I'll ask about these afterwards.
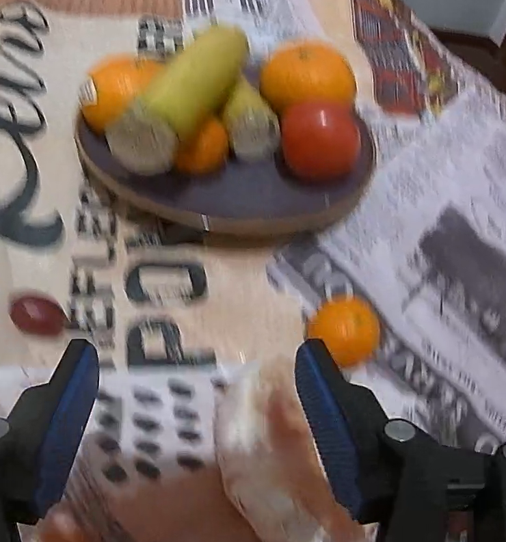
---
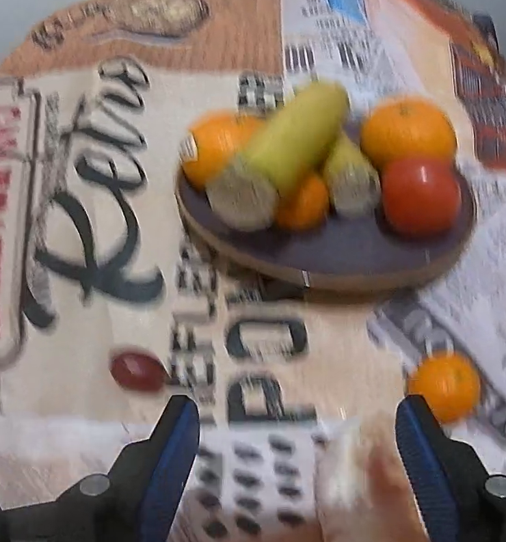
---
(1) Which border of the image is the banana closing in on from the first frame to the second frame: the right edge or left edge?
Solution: Right edge
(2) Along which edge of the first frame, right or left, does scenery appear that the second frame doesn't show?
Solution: Right
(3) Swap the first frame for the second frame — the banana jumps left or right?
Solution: Right
